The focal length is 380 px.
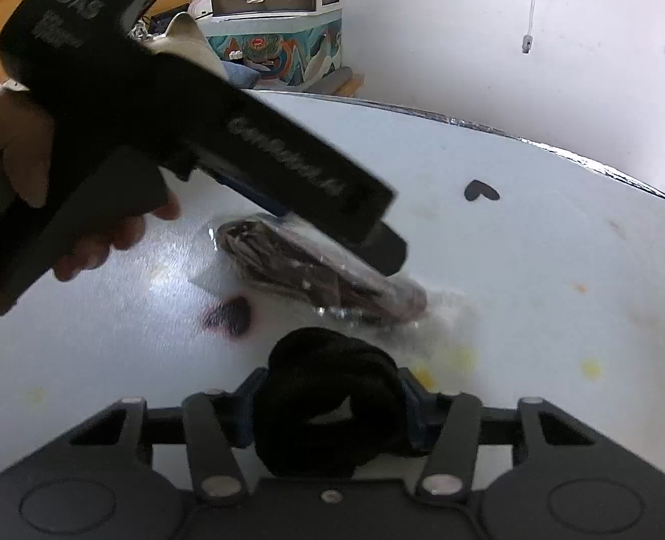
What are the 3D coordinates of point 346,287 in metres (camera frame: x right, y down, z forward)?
(0.007, 0.009, 0.185)

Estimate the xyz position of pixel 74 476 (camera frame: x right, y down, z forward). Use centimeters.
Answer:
(-4.7, 3.6, 4.8)

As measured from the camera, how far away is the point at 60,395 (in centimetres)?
15.9

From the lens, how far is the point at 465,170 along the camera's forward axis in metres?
0.29

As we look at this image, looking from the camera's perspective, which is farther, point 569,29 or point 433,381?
point 569,29

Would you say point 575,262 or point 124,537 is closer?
point 124,537

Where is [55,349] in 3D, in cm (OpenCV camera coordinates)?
(-16.8, 4.6, 17.9)

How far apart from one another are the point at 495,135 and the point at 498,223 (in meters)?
0.14

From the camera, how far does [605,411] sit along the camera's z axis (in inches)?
5.83

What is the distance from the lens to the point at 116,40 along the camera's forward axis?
78mm

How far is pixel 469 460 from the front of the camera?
61 millimetres

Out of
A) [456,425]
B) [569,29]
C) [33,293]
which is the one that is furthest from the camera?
[569,29]

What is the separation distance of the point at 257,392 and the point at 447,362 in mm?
101

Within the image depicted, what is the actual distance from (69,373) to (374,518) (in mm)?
198

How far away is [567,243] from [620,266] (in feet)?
0.16

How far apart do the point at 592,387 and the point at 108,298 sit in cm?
28.6

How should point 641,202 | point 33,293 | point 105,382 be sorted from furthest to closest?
point 641,202 → point 33,293 → point 105,382

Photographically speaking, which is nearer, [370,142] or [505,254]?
[505,254]

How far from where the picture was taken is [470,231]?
237 millimetres

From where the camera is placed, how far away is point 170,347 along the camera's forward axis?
0.599 feet

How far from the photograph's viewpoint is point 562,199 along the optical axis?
26.4cm

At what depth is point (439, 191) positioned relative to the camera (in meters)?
0.27

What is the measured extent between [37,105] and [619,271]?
32.7 centimetres
